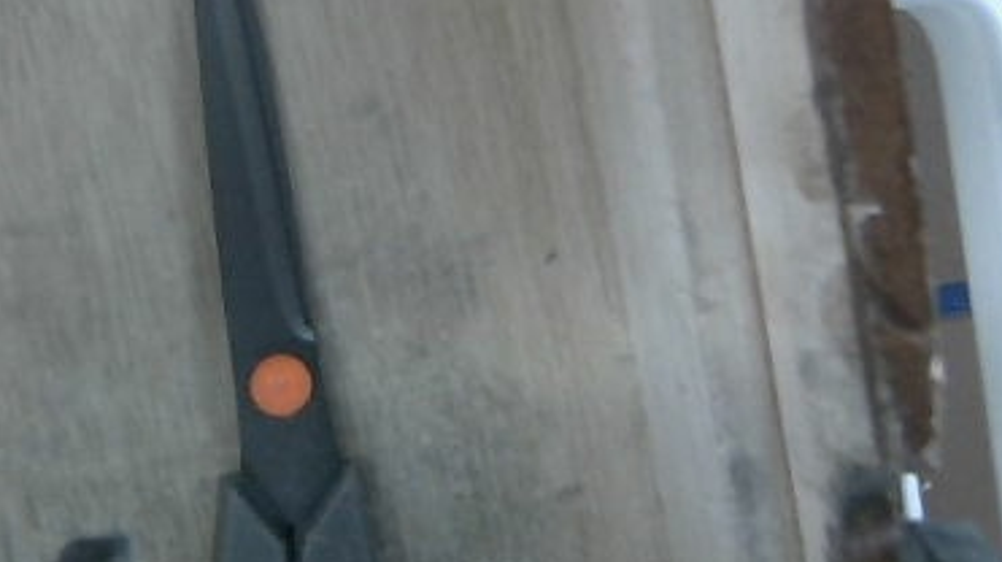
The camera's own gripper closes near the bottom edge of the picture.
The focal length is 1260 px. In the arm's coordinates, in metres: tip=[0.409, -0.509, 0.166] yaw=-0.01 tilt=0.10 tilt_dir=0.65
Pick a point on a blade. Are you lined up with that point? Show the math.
Blade: at (293, 460)
Spot straight below the gripper: (464, 432)
Offset right in the picture ≈ -0.029 m
Offset up in the picture ≈ -0.001 m
Picture right, in the arm's axes = (cos(yaw), sin(yaw)) = (cos(-0.01), sin(-0.01)) = (1.000, -0.010)
Picture up, in the arm's axes = (-sin(yaw), cos(yaw)) = (0.010, 1.000)
Move = offset right * picture right + offset up * picture up = -0.029 * (1.000, -0.010) + (-0.001) * (0.010, 1.000) = (-0.029, -0.001) m
Goal = tip + move = (0.409, -0.509) + (-0.029, -0.001) = (0.380, -0.510) m
Length of the move = sqrt((-0.029)^2 + (-0.001)^2) = 0.029 m
Lined up (within 0.02 m)? 0.029 >= 0.02, so no
